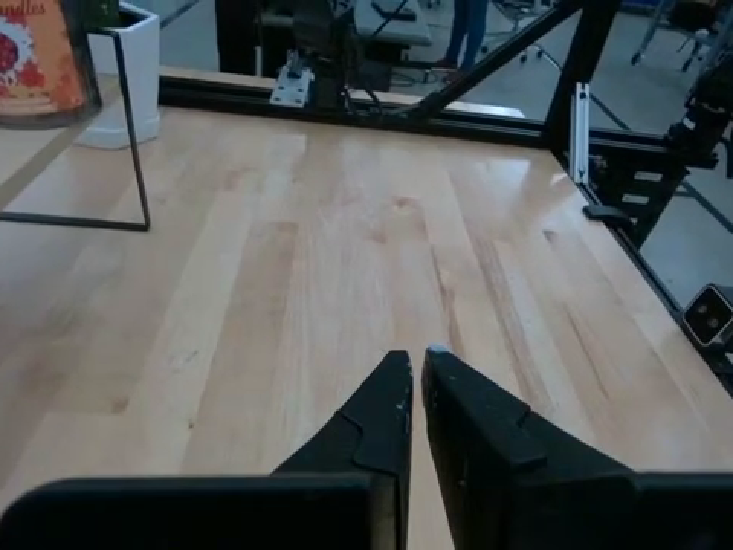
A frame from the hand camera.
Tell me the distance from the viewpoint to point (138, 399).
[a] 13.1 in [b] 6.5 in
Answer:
[a] 13.1 in
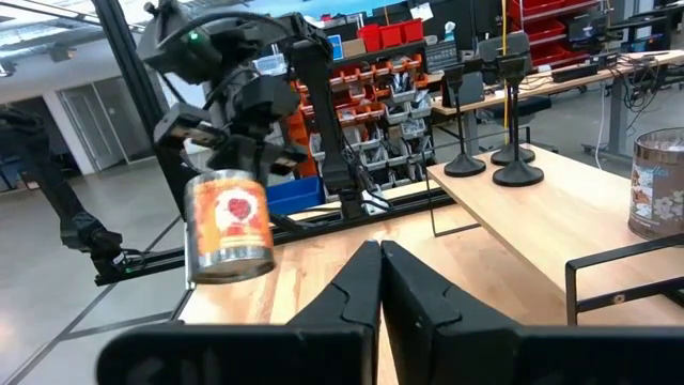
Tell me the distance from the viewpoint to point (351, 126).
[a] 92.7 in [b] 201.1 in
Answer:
[a] 92.7 in
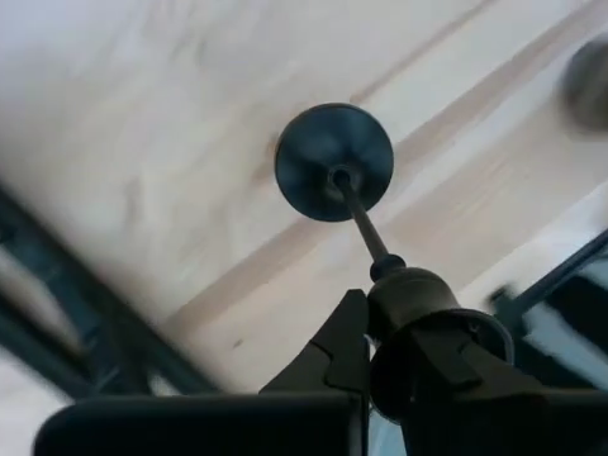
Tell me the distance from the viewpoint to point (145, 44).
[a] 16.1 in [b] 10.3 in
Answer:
[b] 10.3 in
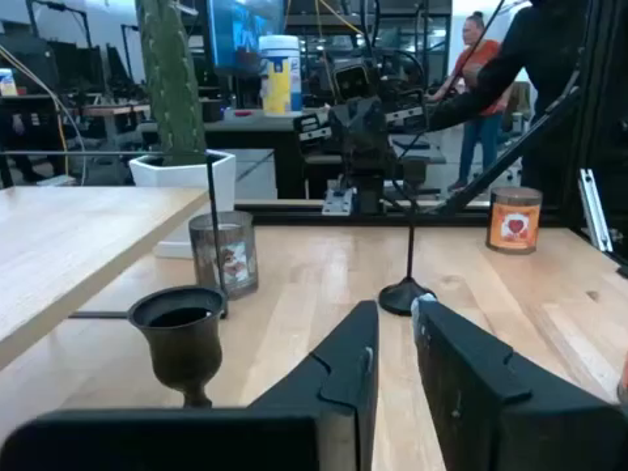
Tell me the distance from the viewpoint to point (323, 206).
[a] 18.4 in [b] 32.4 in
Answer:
[b] 32.4 in
